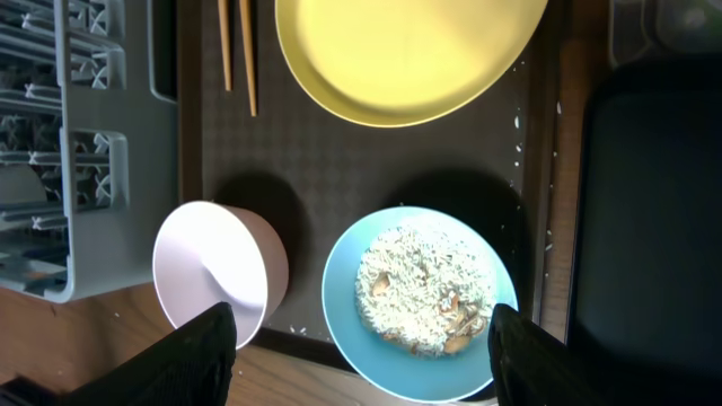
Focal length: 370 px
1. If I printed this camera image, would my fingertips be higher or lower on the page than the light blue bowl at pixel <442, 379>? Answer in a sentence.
The fingertips are higher in the camera image.
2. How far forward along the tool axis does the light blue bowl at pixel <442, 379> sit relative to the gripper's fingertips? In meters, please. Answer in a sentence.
For the fingertips to be even with the light blue bowl at pixel <442, 379>, the arm must advance 0.096 meters.
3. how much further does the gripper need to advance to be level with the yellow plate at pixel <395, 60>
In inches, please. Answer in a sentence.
Measured along the approach axis, the fingertips are short of the yellow plate at pixel <395, 60> by 8.0 inches.
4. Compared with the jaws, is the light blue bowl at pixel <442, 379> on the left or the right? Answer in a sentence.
In this image, the light blue bowl at pixel <442, 379> sits on the gripper's right.
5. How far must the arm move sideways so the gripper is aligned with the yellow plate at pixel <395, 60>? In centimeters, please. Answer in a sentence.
The left/right displacement of the yellow plate at pixel <395, 60> relative to the tool tip is 2.5 centimeters to the right.
